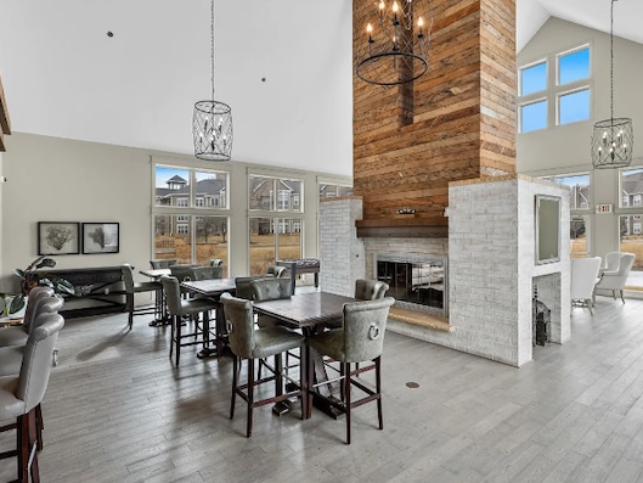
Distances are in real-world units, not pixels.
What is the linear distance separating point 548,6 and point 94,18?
348 inches

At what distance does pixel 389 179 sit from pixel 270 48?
3.14m

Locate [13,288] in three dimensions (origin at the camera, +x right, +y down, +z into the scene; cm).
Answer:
(-517, 80, 643)

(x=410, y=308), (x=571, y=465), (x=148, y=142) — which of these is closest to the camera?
(x=571, y=465)

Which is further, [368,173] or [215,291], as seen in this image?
[368,173]

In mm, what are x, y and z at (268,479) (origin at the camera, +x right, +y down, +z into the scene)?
(-325, 1449, 2304)

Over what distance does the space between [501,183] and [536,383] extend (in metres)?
2.12

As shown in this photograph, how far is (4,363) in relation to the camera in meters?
2.62

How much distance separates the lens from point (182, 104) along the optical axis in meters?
7.03

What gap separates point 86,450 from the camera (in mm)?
2651

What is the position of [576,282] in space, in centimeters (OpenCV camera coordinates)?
(442, 71, 647)

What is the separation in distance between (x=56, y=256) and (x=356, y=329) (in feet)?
21.1

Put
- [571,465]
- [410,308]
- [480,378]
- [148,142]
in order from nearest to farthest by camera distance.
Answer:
[571,465] → [480,378] → [410,308] → [148,142]

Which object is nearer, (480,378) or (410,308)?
(480,378)

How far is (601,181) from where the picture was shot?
8.26 metres

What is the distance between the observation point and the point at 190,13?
5599 millimetres

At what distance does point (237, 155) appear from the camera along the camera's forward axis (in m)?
8.72

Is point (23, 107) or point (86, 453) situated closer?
point (86, 453)

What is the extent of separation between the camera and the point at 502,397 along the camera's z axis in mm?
3381

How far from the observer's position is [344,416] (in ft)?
9.96

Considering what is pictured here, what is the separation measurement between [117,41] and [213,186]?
3.62 meters

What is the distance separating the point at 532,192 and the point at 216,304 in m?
3.94

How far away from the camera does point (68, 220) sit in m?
6.94
